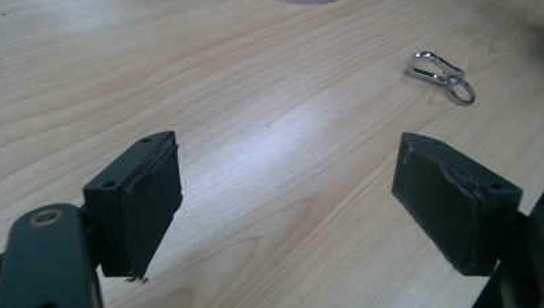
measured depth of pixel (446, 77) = 10.0 inches
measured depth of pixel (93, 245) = 2.7 inches
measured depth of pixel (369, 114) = 8.5 inches
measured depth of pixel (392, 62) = 9.9 inches
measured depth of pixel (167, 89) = 7.4 inches
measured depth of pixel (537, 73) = 11.7 inches
